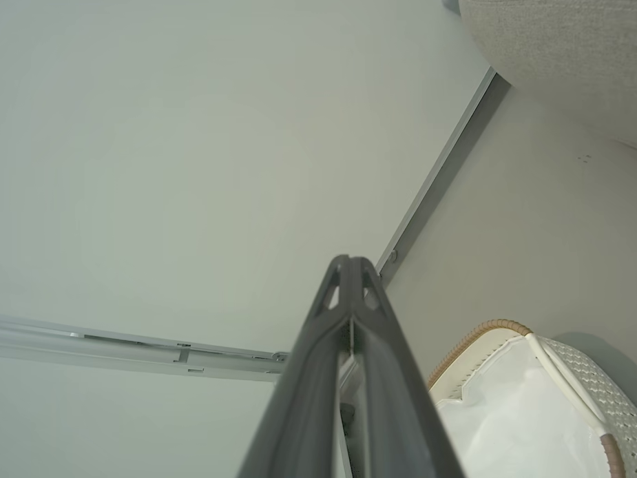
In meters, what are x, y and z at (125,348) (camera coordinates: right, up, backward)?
(-0.478, -0.274, -0.865)

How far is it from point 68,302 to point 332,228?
65.1 cm

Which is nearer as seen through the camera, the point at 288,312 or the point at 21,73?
the point at 21,73

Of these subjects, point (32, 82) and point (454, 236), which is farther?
point (454, 236)

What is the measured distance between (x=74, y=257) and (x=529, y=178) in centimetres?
94.3

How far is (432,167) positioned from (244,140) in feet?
1.36

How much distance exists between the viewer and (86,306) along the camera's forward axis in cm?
84.3

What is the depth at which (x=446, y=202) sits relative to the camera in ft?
2.64

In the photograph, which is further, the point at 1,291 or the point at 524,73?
the point at 1,291

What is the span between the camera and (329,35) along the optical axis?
598 millimetres

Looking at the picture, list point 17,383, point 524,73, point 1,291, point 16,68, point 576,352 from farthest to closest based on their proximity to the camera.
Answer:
1. point 1,291
2. point 17,383
3. point 16,68
4. point 576,352
5. point 524,73

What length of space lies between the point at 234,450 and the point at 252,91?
0.75 metres

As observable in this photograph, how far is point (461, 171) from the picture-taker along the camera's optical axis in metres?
0.78

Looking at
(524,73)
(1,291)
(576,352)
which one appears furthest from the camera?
(1,291)

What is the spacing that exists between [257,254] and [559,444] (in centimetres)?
66.0

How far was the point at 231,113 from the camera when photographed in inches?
25.56

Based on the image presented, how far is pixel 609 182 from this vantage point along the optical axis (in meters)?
0.46

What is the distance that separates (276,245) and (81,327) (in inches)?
21.22

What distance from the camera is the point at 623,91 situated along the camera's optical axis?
213 mm

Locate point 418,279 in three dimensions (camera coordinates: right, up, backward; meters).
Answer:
(0.252, -0.104, -0.841)

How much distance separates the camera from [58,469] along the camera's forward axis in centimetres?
60.9

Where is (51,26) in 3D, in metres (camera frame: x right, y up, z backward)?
(-0.410, 0.326, -0.522)

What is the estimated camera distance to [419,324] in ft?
2.61
